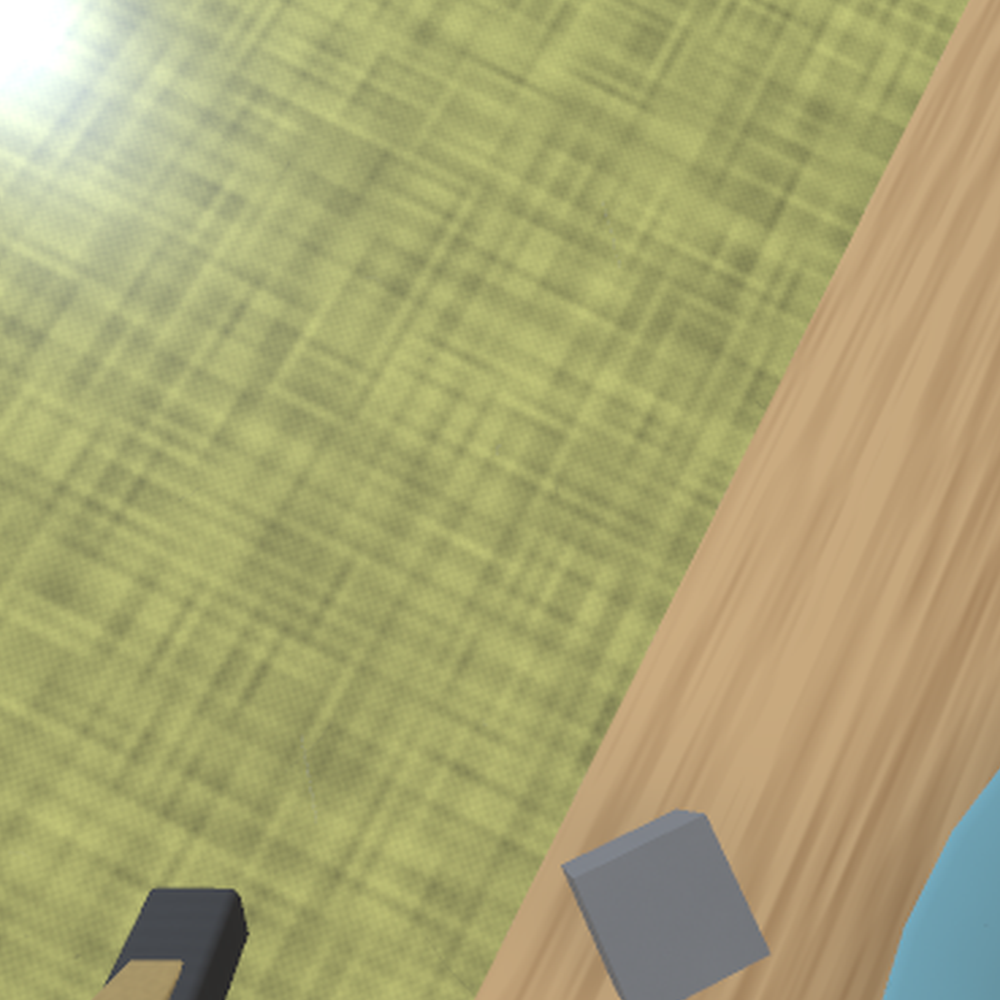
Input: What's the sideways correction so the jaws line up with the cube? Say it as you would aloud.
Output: Right one centimetre.
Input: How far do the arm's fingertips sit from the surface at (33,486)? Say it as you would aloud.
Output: Nineteen centimetres.
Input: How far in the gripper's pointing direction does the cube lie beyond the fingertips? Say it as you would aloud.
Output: Six centimetres.
